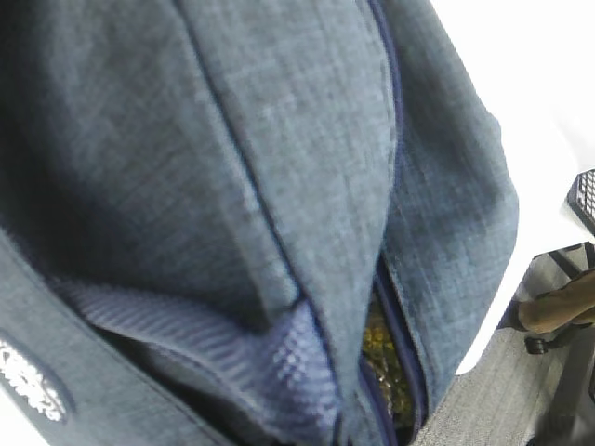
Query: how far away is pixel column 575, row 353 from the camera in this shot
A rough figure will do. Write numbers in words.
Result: fifteen inches
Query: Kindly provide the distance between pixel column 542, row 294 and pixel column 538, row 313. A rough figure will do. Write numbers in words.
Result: three inches
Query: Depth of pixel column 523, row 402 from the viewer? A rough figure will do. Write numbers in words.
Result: forty-eight inches
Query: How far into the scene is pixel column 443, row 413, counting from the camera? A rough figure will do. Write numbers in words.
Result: forty-one inches
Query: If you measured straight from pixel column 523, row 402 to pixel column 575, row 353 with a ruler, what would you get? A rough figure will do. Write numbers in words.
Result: thirty-nine inches
